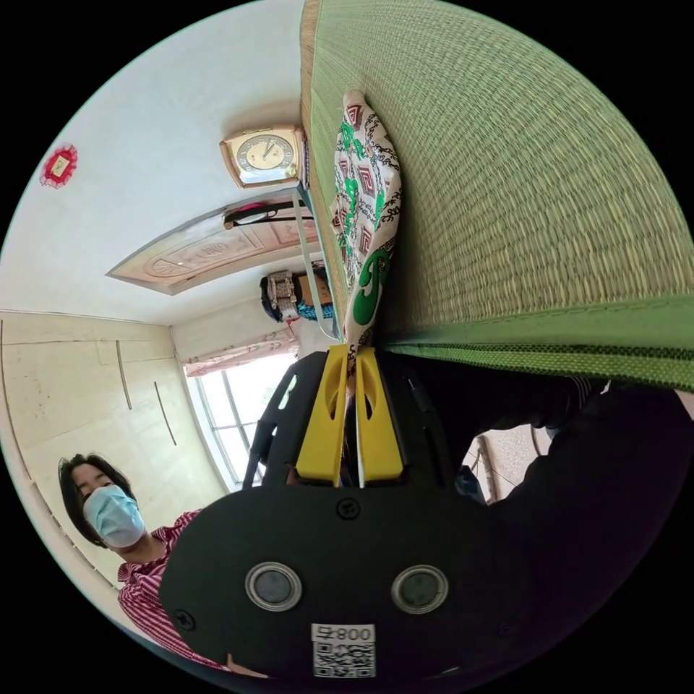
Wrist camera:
Quick one: pixel column 189, row 420 nearer the lens than pixel column 198, row 292? Answer: No
What's the distance to pixel column 263, row 176 from the camera position? Answer: 0.88 m.
I need the actual distance from pixel column 189, row 420 to pixel column 263, row 176, not the on-screen one. Answer: 4.37 m or so.
More than 6 m between the camera and pixel column 168, row 358? Answer: No
Find the distance between pixel column 285, row 348 and pixel column 168, row 358. Answer: Somewhere around 2.37 m.
